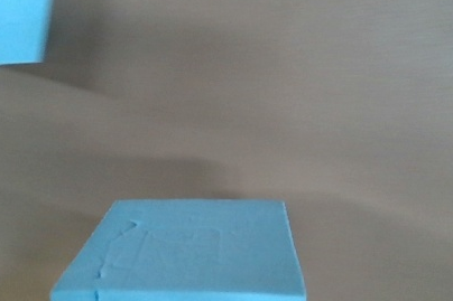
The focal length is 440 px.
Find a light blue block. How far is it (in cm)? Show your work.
Location: (178, 280)
Opposite edges: (69, 266), (305, 295)
Size in pixels = √((305 - 69)² + (295 - 266)²) = 238 px
Physical size ≈ 5.8 cm
Distance from the camera = focal length × physical size / size in pixels = 440 × 5.8 / 238 = 10.7 cm
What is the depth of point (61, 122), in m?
0.211
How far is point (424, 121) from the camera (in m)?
0.196
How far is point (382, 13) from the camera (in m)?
0.187
